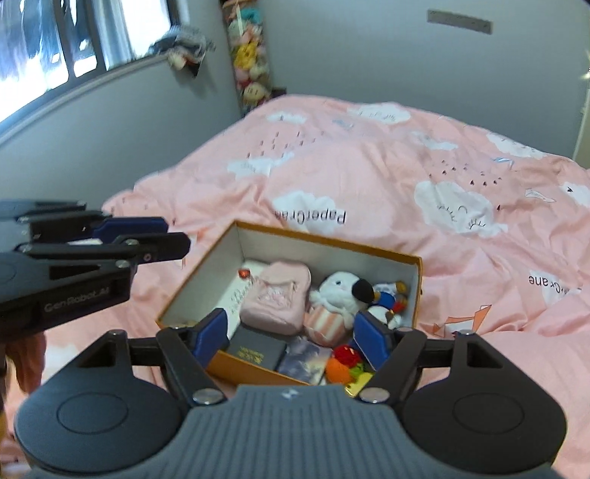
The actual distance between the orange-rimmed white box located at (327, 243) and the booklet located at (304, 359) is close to 158 mm.
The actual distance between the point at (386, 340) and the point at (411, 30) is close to 1755 mm.
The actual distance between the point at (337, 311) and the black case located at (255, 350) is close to 116 mm.
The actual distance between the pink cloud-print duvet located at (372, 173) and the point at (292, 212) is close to 175 mm.
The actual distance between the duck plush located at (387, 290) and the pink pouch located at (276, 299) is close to 153 mm.
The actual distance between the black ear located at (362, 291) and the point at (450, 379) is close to 299 mm.
